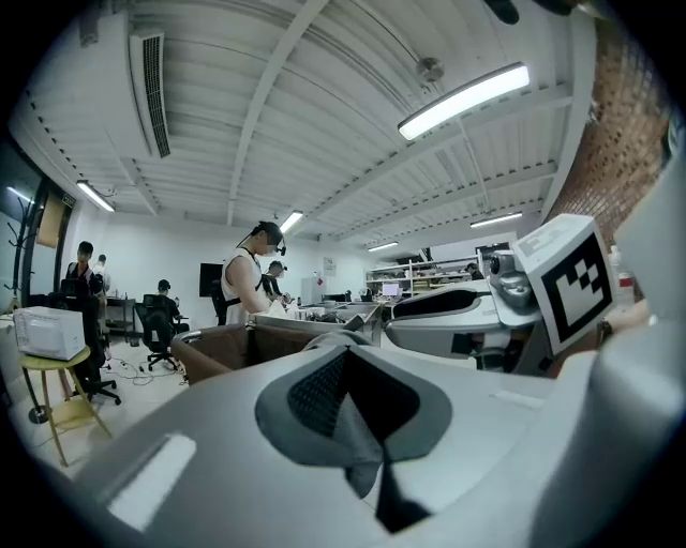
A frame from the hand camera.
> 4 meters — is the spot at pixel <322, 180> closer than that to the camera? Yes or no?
yes
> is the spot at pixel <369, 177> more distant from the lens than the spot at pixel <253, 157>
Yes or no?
yes
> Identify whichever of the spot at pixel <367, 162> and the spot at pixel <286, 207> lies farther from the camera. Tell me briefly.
The spot at pixel <286, 207> is further away.
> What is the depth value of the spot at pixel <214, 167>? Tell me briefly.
Roughly 1.73 meters from the viewpoint.
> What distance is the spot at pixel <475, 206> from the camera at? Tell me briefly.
Depth: 2.94 meters.
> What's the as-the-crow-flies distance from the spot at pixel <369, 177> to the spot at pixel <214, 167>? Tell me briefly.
Straight line: 2.27 meters.
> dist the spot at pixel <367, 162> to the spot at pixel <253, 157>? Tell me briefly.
Roughly 1.54 meters in a straight line.
